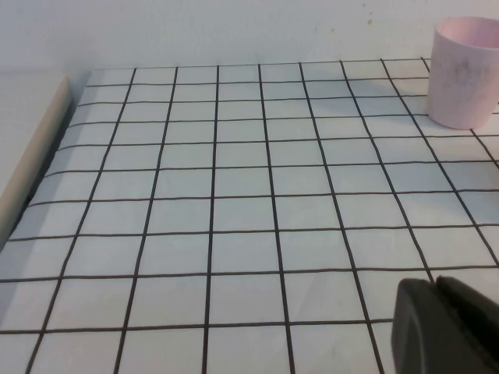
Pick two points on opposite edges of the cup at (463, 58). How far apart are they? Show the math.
True size ≈ 10.6 cm
Edges: (463, 16), (463, 129)
Size in pixels = 129 - 16 = 113 px
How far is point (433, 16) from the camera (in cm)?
51.4
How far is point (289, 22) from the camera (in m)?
0.512
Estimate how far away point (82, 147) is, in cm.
42.1
